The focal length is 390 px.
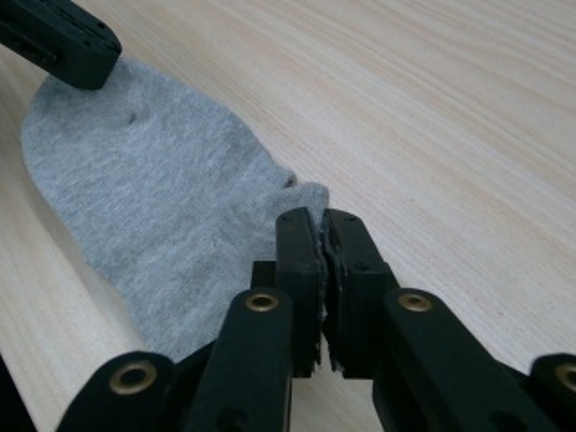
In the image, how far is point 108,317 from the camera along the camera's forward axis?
152mm

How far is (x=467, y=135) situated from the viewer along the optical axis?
18.3 centimetres

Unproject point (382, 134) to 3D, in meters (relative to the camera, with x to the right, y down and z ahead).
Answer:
(0.045, -0.039, 0.186)

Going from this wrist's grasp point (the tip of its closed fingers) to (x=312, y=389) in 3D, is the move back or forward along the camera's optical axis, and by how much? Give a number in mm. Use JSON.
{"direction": "forward", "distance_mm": 23}

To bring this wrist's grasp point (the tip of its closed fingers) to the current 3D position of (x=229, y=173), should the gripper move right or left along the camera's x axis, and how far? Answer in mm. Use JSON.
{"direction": "left", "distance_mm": 33}

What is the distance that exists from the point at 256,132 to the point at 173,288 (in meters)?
0.090

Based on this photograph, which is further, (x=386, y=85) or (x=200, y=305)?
(x=386, y=85)

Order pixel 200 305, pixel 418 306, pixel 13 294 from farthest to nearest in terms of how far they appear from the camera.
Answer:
pixel 13 294
pixel 200 305
pixel 418 306

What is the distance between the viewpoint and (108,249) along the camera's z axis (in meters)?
0.158

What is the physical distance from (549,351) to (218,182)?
0.140 metres

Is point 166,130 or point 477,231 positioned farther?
point 166,130

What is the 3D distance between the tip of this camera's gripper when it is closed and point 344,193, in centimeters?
6.5

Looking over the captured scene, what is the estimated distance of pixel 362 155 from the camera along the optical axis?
181 mm

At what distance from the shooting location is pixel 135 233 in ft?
0.530

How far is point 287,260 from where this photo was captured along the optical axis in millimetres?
79

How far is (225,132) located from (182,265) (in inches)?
2.61

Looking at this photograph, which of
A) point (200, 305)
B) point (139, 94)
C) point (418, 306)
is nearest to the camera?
point (418, 306)

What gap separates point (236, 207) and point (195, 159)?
0.033 m

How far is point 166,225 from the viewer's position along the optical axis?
162 mm

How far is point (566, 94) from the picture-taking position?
191 millimetres

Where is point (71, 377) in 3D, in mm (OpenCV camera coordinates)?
(-80, 60, 142)

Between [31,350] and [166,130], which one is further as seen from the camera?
[166,130]

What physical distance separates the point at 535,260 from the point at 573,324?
26mm

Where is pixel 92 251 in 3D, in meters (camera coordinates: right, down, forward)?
(-0.079, 0.014, 0.157)

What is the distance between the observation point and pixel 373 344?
76 millimetres

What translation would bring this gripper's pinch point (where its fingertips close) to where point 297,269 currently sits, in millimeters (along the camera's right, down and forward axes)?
(-5, 4, -36)

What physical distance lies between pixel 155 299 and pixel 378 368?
0.090m
